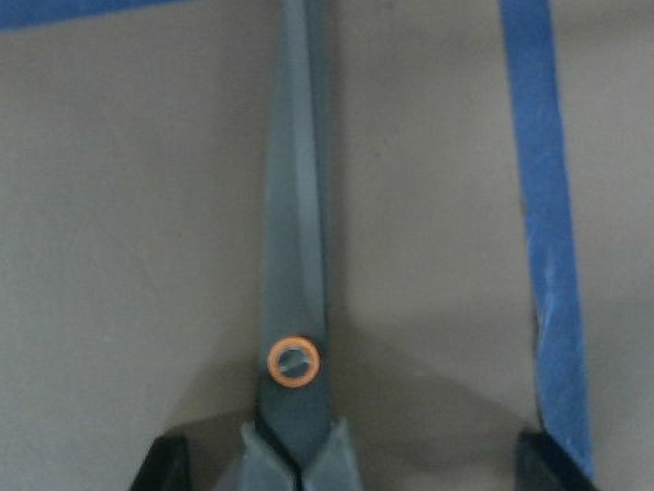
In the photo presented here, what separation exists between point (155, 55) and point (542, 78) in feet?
0.270

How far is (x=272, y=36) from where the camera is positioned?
135 mm

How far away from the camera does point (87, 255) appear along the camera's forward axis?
13.8cm

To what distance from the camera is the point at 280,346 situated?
0.444 ft

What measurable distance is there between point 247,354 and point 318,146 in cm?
4.9

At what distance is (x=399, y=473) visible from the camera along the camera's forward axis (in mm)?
146

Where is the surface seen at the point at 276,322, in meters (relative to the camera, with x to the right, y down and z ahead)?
(-0.011, 0.017, 0.139)

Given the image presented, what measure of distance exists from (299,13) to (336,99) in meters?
0.019

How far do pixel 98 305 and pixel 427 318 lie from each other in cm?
7.4

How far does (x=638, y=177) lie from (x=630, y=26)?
0.032 metres

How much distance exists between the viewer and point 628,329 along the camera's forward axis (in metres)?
0.145

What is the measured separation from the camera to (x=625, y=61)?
0.457ft

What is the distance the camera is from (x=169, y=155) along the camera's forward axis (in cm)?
13.7

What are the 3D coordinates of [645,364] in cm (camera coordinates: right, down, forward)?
(7.2, 2.7, 14.6)

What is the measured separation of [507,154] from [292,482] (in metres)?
0.084

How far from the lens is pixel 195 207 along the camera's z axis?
13.8cm

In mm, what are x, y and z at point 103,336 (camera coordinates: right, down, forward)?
(-50, 20, 140)

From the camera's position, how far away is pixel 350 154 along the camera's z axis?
5.45 inches
